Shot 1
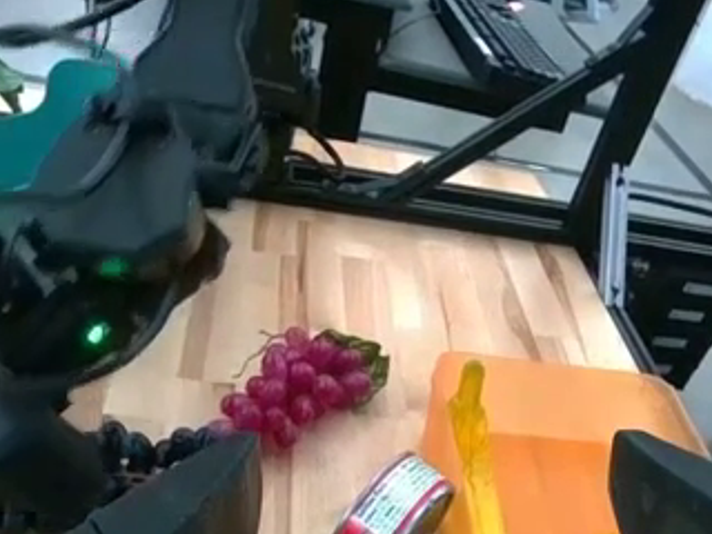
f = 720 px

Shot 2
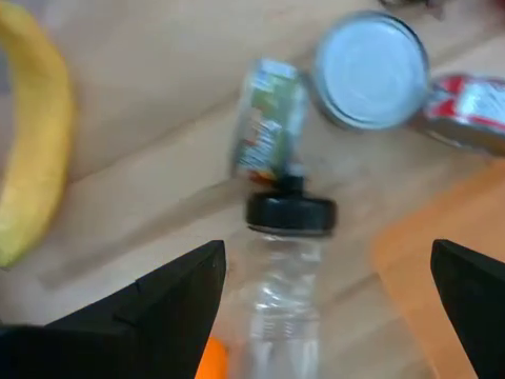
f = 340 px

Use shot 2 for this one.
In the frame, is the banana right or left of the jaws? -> Left.
